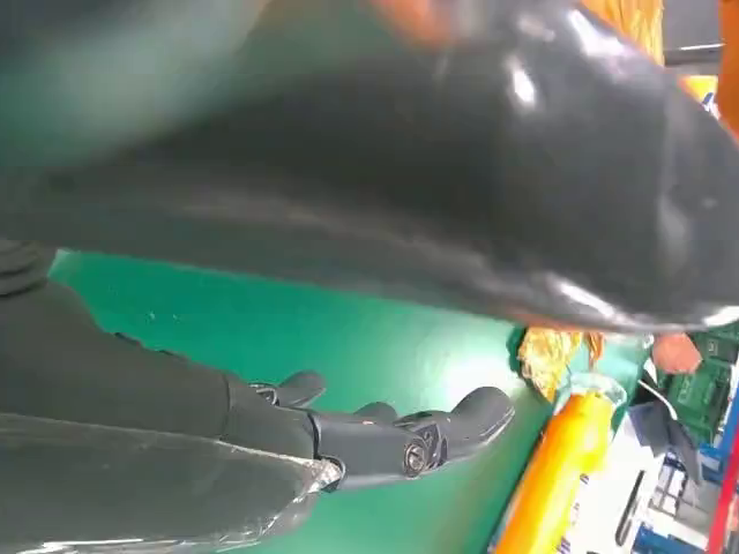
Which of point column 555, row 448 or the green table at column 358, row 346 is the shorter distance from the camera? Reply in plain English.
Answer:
Between point column 555, row 448 and the green table at column 358, row 346, the lens is nearest to the green table at column 358, row 346.
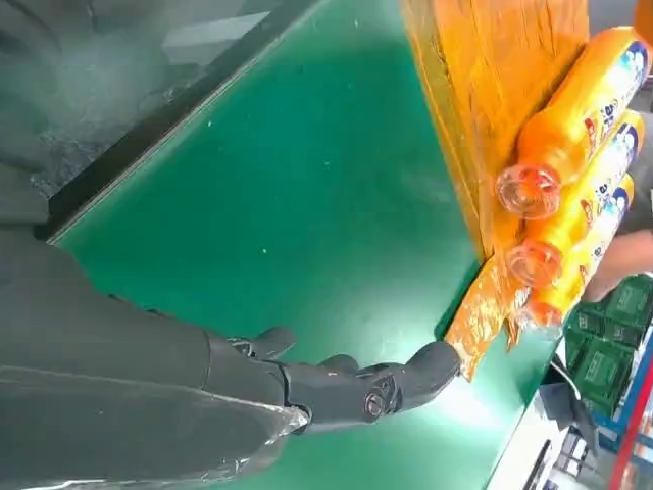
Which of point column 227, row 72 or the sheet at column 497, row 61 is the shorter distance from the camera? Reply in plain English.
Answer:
Between point column 227, row 72 and the sheet at column 497, row 61, the lens is nearest to point column 227, row 72.
